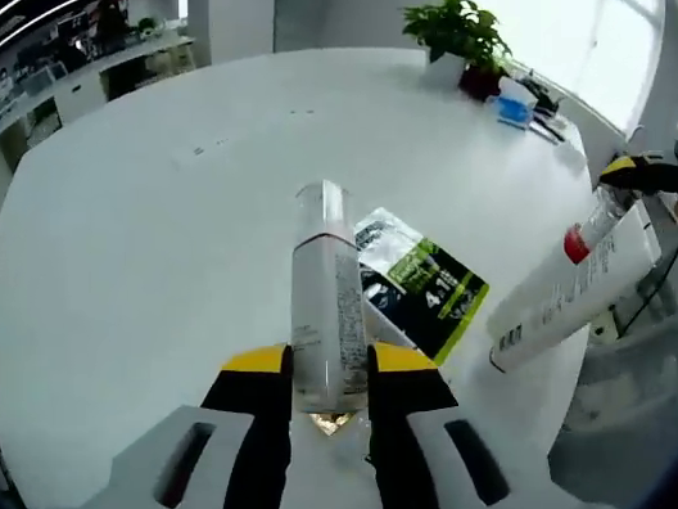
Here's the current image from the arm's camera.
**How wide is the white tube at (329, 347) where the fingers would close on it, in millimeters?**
33 mm.

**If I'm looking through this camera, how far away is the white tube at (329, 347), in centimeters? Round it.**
10 cm.

